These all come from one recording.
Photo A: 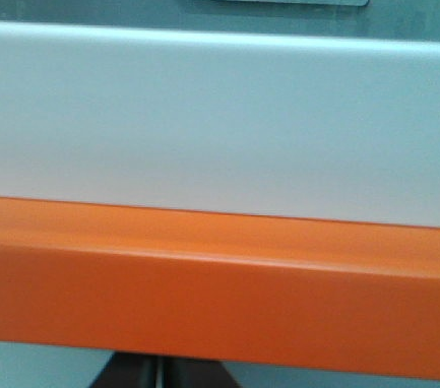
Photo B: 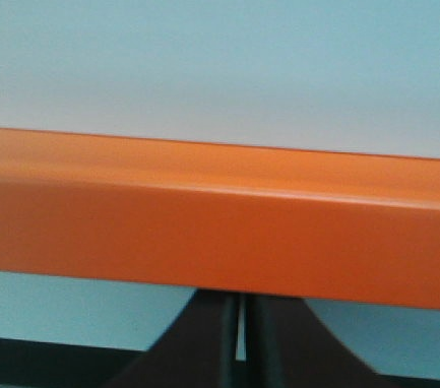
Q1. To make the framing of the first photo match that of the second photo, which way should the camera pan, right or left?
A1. left

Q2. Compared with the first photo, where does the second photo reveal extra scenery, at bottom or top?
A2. bottom

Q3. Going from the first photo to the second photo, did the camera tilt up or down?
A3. down

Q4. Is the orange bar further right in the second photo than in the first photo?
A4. yes

